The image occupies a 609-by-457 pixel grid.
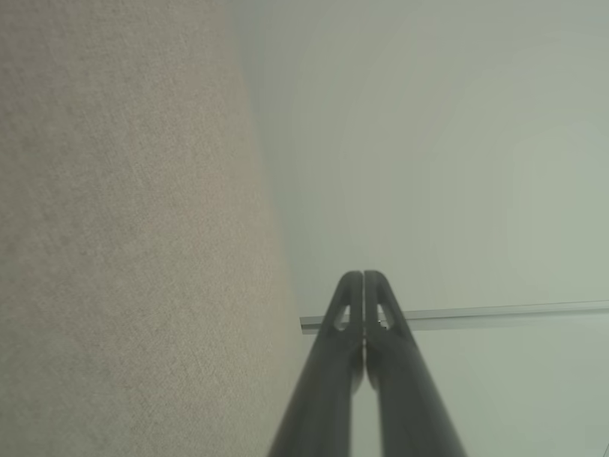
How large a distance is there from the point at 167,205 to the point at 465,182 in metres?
0.465

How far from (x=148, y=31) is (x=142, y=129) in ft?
0.200

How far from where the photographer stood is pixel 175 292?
0.246m

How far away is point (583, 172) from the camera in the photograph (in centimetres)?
50.2

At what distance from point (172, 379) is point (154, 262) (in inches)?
2.93

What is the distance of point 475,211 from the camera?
573 millimetres

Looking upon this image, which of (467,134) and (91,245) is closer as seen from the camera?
(91,245)

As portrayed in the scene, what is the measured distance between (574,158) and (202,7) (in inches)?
20.65

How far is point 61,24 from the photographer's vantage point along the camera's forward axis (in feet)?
0.573

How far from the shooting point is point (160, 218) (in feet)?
0.776

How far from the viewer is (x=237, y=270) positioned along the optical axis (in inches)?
13.13

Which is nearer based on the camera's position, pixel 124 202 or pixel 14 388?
pixel 14 388

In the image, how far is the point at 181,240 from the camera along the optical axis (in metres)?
0.255

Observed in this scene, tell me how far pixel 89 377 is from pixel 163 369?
2.07 inches

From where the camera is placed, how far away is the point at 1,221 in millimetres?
152

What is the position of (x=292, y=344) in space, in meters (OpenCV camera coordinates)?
(-0.016, 0.155, 0.499)

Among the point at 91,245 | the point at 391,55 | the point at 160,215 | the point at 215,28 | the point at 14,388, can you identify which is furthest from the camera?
the point at 391,55

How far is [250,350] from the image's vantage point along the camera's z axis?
1.143ft

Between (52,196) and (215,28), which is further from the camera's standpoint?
(215,28)

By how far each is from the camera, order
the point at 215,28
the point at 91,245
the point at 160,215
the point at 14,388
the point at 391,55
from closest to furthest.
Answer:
the point at 14,388 → the point at 91,245 → the point at 160,215 → the point at 215,28 → the point at 391,55

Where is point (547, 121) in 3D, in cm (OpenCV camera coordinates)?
(34.9, -15.6, 48.3)

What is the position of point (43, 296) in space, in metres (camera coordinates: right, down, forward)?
(-0.106, 0.028, 0.167)

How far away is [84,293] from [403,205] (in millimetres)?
503
